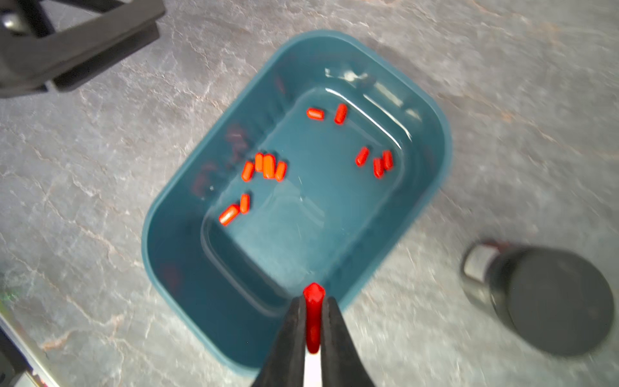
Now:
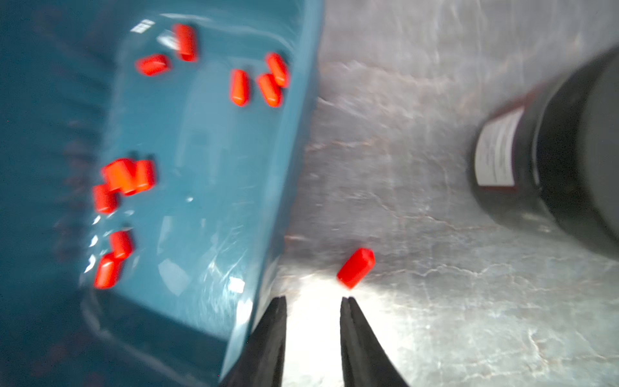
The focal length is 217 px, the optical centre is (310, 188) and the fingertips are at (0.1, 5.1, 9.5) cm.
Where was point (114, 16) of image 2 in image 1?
[305, 78]
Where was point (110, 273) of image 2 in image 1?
[231, 217]
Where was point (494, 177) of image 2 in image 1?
[473, 272]
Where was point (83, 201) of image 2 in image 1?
[234, 166]
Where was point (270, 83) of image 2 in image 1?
[380, 164]
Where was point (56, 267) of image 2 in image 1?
[195, 197]
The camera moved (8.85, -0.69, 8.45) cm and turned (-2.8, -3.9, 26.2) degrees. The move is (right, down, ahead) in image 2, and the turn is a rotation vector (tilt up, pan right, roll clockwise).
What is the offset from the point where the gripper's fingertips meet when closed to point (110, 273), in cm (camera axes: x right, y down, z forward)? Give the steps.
In image 1: (231, 217)
Lens distortion: small
Corrected for the turn = (231, 217) rotated by (2.8, 3.9, -26.2) degrees = (265, 234)
Disparity in x = 265 - 110 = 155 px
Pixels from centre = 265 - 310 = -45 px
Depth = (focal length × move right - pixels from centre × move ahead) / disparity = (217 × 8.85 - (-45) × 8.45) / 155 = (1920.45 - (-380.25)) / 155 = 2300.7 / 155 = 14.8 cm
Right of the camera ≈ -13.7 cm
Down from the camera ≈ 5.4 cm
Offset = (right, down, depth) - fingertips = (-13.7, 5.4, 14.8) - (0.1, 5.1, 9.5) = (-13.8, 0.3, 5.3) cm
Between the fingers? no
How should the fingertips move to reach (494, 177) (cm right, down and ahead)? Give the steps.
In image 1: (473, 272)
Lens distortion: small, but non-square pixels can throw off triangulation
Estimated depth ≈ 9.5 cm
Right of the camera = (x - centre x) × depth / focal length = (494 - 310) × 9.5 / 217 = 8.1 cm
Down from the camera = (y - centre y) × depth / focal length = (177 - 188) × 9.5 / 217 = -0.5 cm
Offset = (right, down, depth) - fingertips = (8.1, -0.5, 9.5) - (0.1, 5.1, 9.5) = (8.0, -5.6, 0.0) cm
Between the fingers? no
